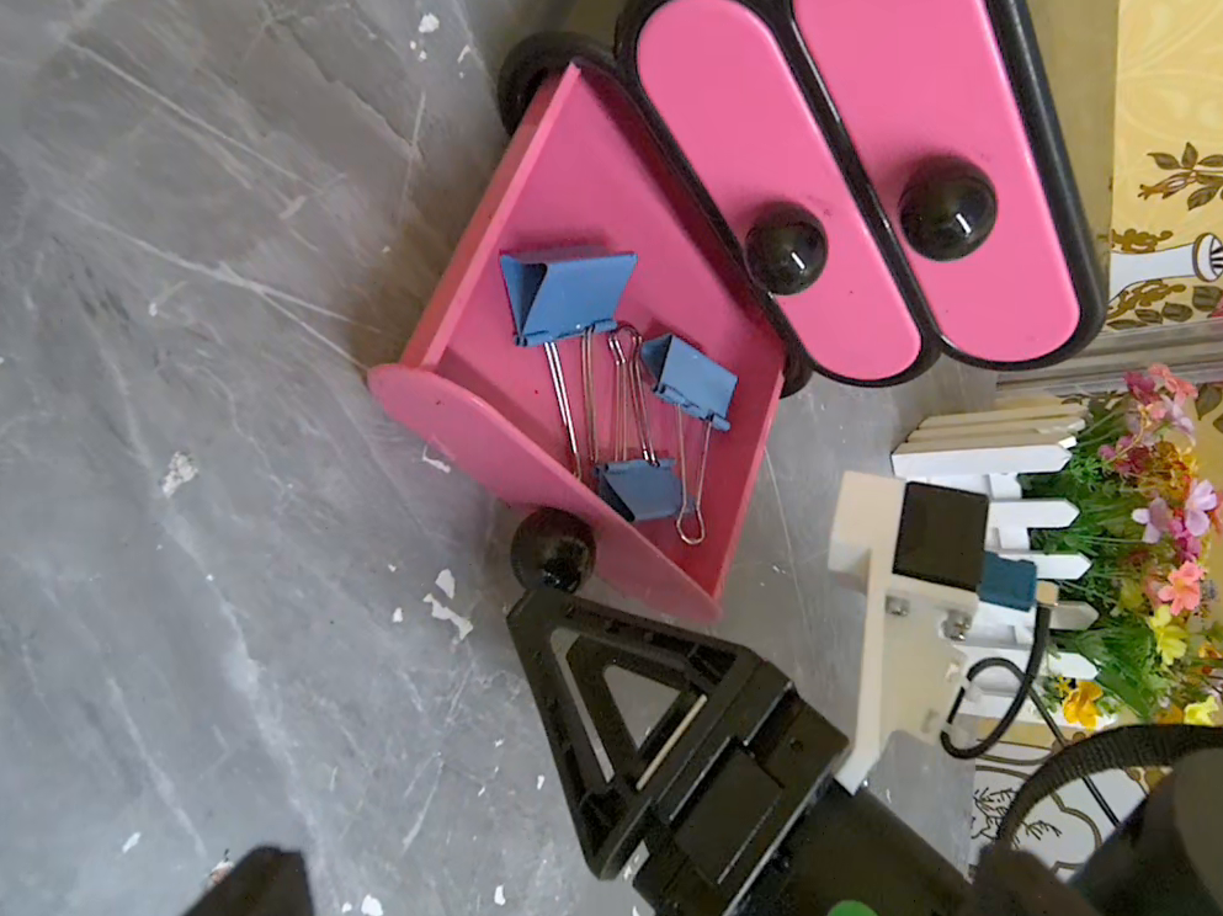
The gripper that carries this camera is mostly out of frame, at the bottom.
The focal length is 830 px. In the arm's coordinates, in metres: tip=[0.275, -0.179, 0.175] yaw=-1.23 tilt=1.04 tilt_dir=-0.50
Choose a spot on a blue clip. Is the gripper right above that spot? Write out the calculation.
Blue clip: pixel (567, 288)
Where the gripper would land: (78, 719)
Offset right in the image ≈ 0.140 m
Offset up in the image ≈ 0.128 m
Image right, in the arm's axes = (cos(yaw), sin(yaw)) = (cos(-1.23), sin(-1.23)) = (0.334, -0.942)
Image up, in the arm's axes = (-sin(yaw), cos(yaw)) = (0.942, 0.334)
Move = offset right × image right + offset up × image up = 0.140 × (0.334, -0.942) + 0.128 × (0.942, 0.334) = (0.167, -0.089) m
Target = tip + move = (0.275, -0.179) + (0.167, -0.089) = (0.442, -0.268) m
Length of the move = √(0.167² + (-0.089)²) = 0.189 m
Lined up (within 0.02 m)? 0.189 ≥ 0.02, so no
